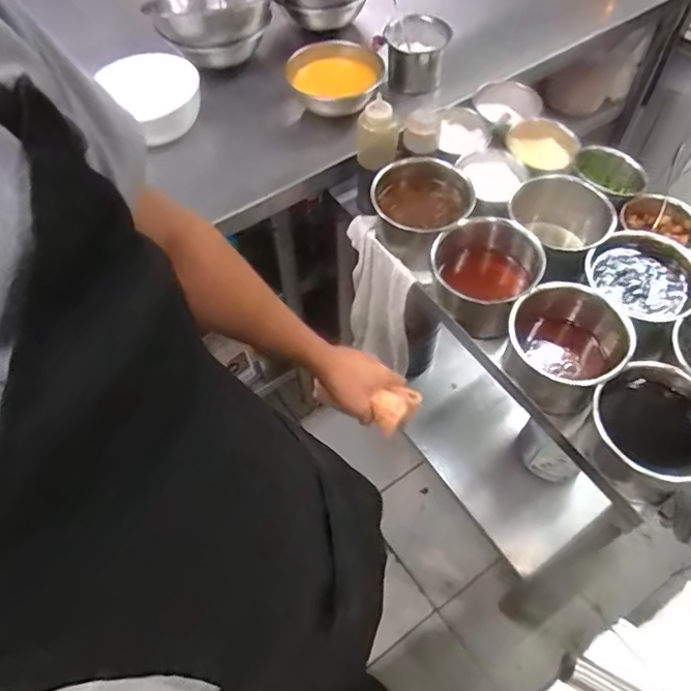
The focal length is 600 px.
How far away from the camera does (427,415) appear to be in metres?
1.456

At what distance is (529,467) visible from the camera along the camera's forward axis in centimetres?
135.2

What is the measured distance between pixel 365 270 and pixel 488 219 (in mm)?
240

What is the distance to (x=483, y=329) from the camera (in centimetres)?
90.6

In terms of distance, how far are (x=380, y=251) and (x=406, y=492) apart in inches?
30.99

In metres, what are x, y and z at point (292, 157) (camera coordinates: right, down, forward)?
(-0.096, -0.339, 1.086)

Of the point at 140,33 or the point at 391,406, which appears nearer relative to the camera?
the point at 391,406

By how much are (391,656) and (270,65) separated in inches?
51.50

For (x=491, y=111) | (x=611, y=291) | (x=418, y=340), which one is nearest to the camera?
(x=611, y=291)

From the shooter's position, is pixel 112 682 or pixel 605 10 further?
pixel 605 10

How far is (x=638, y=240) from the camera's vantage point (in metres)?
0.874

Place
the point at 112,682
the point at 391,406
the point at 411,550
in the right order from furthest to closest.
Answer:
1. the point at 411,550
2. the point at 391,406
3. the point at 112,682

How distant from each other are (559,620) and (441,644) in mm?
270

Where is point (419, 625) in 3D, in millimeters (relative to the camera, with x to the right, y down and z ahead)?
(173, 656, 1413)

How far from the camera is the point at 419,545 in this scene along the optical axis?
1495mm

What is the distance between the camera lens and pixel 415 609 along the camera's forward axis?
1.430 m

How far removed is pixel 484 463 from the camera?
1381 millimetres

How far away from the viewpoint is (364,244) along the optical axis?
1006 mm

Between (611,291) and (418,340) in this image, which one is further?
(418,340)

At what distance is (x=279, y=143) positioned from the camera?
1.113 m

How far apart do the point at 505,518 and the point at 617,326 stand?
0.633 m

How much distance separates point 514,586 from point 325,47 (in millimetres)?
1216

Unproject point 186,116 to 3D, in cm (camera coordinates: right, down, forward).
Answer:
(-27.7, -39.9, 105.0)
